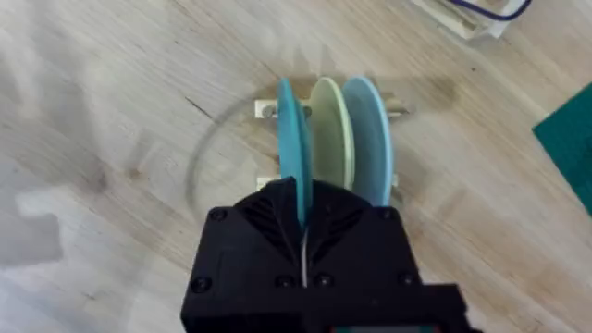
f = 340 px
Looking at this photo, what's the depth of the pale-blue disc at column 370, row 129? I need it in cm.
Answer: 22.1 cm.
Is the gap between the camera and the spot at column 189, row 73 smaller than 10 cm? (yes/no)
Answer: No.
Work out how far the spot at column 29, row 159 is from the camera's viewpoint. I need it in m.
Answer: 0.299 m.
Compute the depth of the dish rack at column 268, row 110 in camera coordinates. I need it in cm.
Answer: 28.4 cm.
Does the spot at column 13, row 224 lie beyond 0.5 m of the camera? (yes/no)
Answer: No.
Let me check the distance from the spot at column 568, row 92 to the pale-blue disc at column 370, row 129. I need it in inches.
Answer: 8.9 in.
